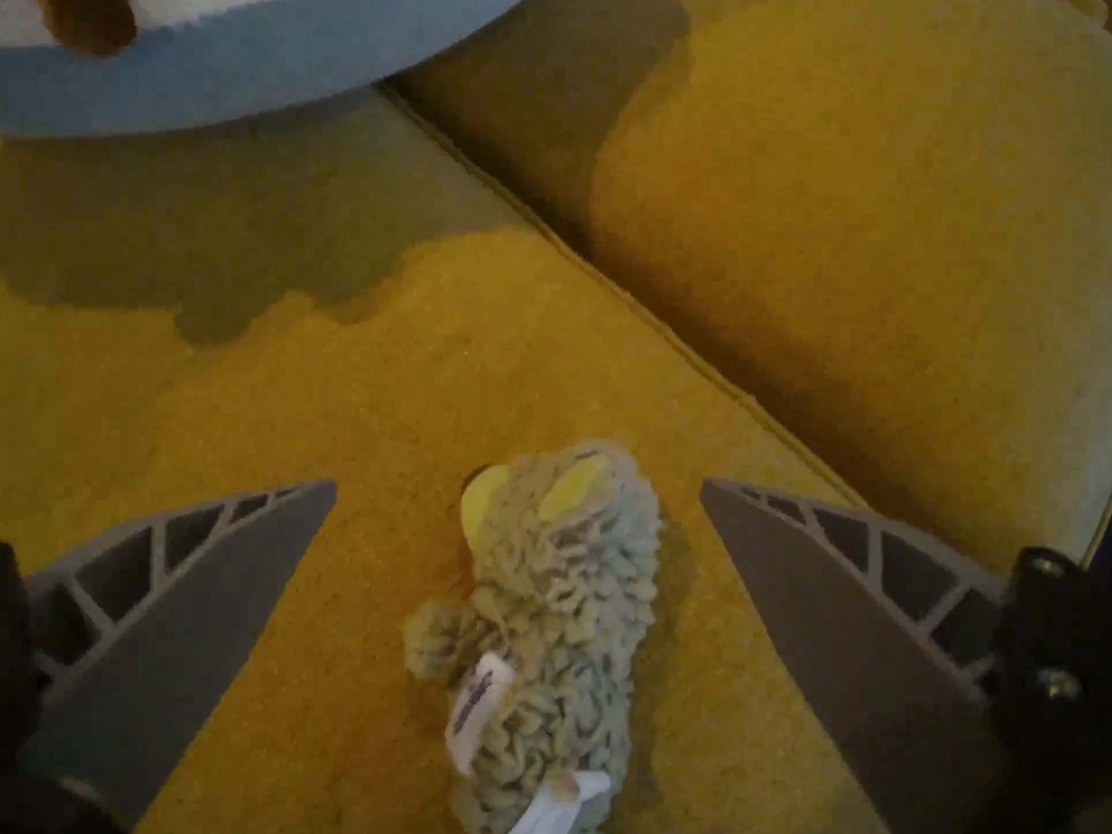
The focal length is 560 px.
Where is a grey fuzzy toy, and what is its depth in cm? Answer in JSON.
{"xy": [547, 665], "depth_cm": 12.7}
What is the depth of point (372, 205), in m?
0.273
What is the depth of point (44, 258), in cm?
25.6
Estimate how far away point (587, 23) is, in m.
0.328
